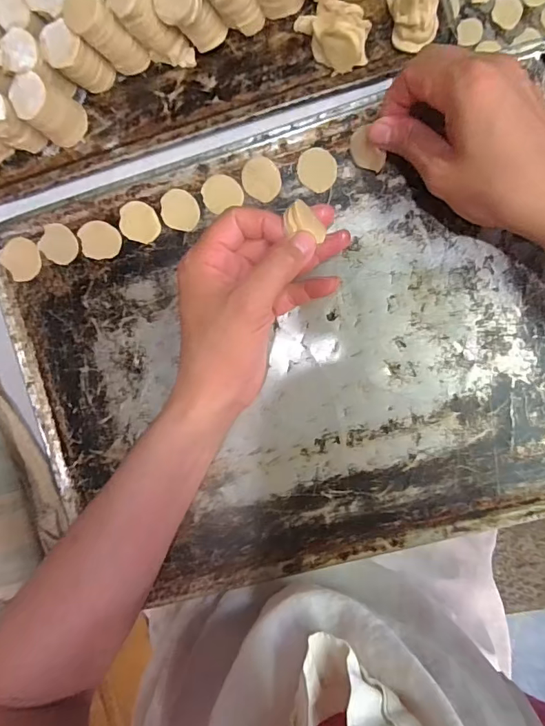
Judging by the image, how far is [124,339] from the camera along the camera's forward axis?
0.375 meters

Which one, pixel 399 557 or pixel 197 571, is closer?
pixel 197 571

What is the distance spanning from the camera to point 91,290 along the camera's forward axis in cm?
37.8

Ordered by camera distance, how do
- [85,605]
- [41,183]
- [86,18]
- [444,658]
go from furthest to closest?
[41,183], [86,18], [85,605], [444,658]

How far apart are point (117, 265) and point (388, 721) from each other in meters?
0.349

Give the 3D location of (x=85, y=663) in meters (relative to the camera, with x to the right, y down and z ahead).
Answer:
(-0.123, 0.201, 0.303)

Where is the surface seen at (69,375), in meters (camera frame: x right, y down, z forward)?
(-0.166, 0.011, 0.382)

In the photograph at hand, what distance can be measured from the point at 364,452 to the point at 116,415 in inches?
8.09

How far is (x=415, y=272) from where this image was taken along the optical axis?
339 millimetres

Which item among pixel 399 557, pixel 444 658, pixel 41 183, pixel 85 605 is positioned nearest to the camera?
pixel 444 658

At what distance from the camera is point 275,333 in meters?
0.358

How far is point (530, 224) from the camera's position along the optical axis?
9.86 inches

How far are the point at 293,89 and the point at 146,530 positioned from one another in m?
0.342

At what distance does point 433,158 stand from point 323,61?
0.137 metres

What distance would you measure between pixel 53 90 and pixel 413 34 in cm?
27.0

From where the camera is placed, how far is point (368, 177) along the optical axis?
33.8 centimetres

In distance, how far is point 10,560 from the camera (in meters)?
0.363

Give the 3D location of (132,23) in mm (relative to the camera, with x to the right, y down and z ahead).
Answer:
(-99, -244, 335)

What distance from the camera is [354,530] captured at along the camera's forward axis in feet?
1.158

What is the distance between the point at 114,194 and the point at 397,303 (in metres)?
0.237

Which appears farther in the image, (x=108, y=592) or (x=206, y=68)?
(x=206, y=68)

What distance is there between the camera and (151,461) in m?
0.290

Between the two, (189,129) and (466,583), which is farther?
(466,583)
